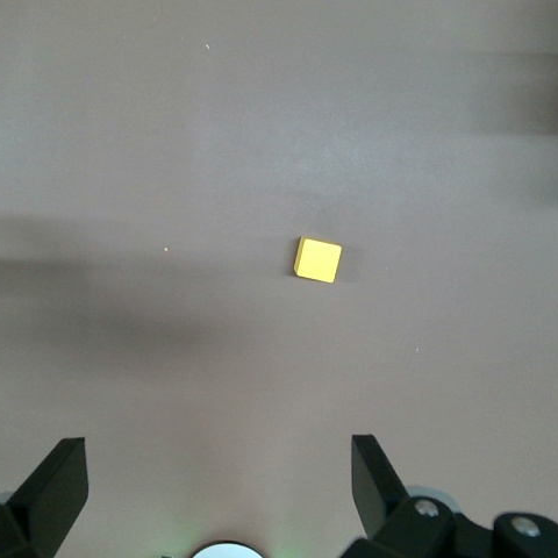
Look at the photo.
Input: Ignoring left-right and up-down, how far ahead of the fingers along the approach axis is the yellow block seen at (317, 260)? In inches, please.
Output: 17in
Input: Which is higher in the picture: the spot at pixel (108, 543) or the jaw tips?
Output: the jaw tips
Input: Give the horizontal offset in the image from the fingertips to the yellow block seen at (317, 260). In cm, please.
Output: 10cm to the right
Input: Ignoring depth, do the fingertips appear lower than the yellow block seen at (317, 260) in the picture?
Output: yes
